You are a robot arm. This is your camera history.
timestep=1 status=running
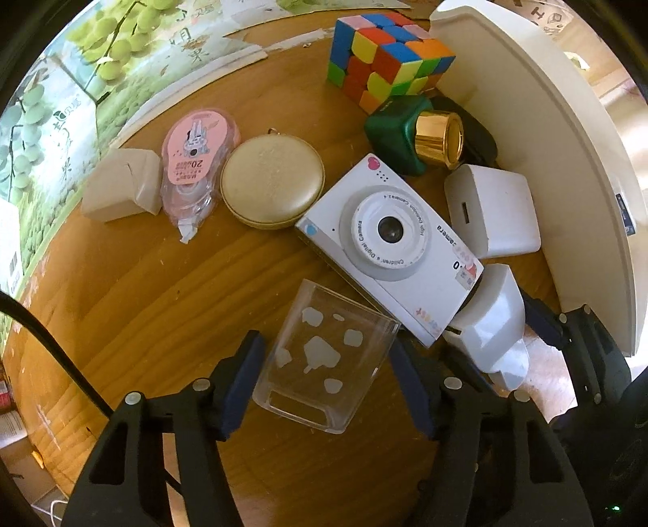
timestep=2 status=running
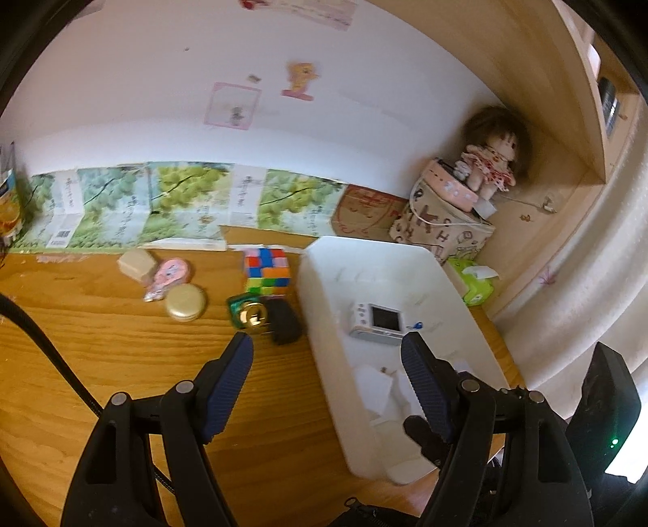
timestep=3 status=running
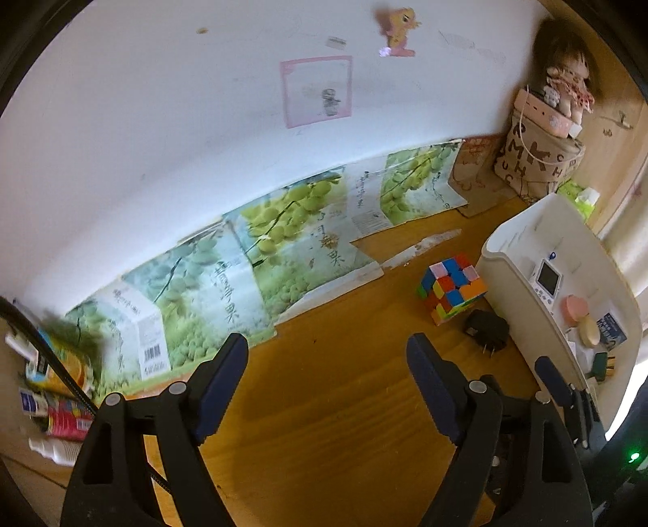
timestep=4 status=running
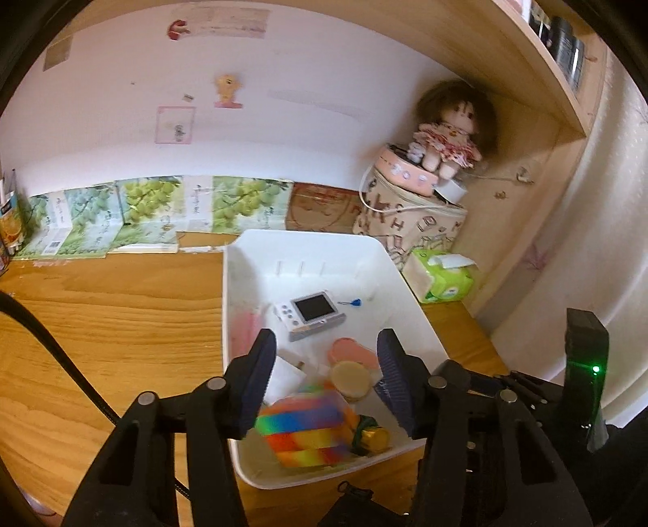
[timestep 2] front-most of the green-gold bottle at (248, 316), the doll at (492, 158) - The green-gold bottle.
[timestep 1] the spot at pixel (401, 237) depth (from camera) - 11 cm.
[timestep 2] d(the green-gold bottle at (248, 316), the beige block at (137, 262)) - 18 cm.
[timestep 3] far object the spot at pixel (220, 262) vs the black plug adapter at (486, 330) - The spot at pixel (220, 262).
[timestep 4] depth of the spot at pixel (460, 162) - 38 cm.
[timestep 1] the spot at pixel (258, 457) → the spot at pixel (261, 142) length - 18 cm.
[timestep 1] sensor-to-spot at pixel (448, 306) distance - 11 cm.
